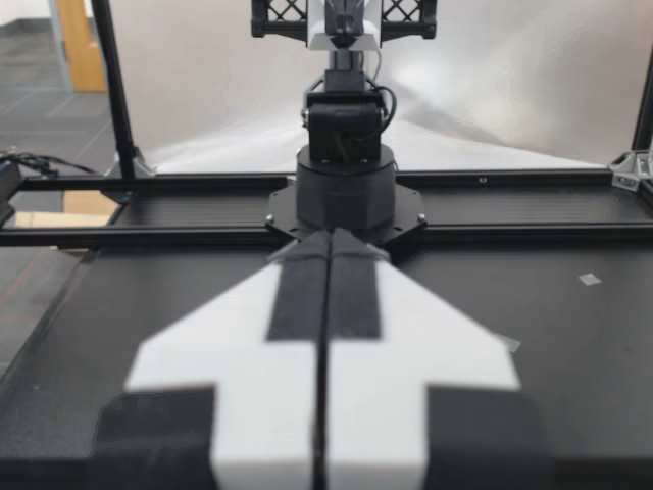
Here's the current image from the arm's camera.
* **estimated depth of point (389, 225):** 75.9 centimeters
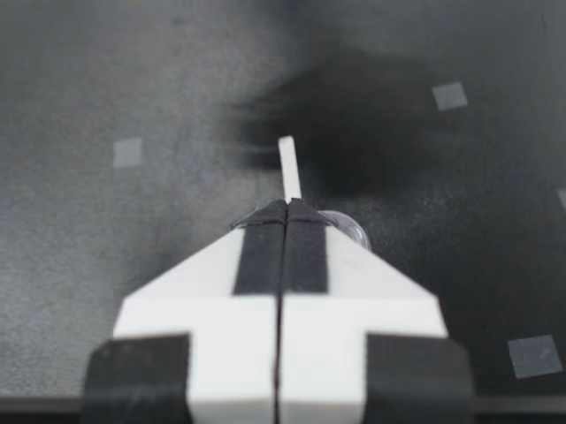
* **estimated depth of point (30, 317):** 32.9 centimeters
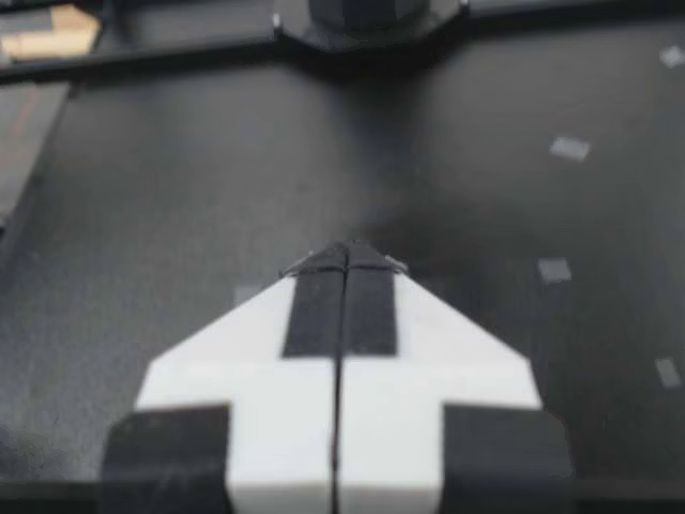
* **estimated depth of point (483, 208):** 51.4 centimeters
